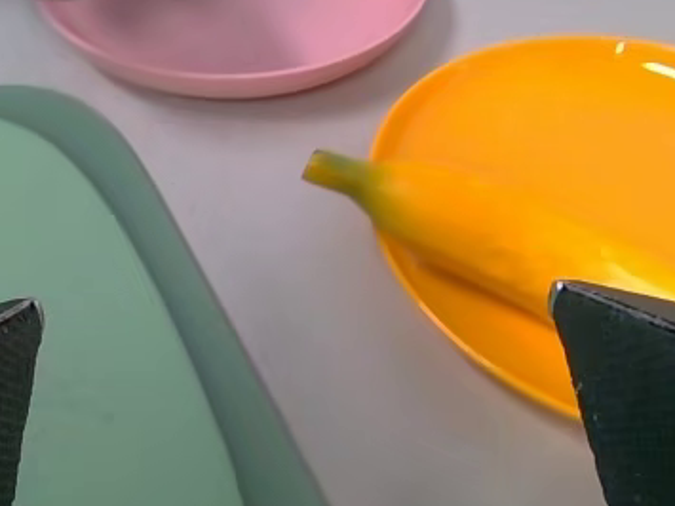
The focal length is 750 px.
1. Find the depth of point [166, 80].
316 millimetres
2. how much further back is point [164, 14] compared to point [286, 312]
113 millimetres
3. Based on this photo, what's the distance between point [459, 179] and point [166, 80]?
137 millimetres
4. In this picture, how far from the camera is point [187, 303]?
252 millimetres
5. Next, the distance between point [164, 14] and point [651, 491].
341 millimetres
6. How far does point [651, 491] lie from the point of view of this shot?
83 millimetres
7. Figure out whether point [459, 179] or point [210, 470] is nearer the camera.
Point [210, 470]
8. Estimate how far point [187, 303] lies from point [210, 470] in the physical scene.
62 millimetres
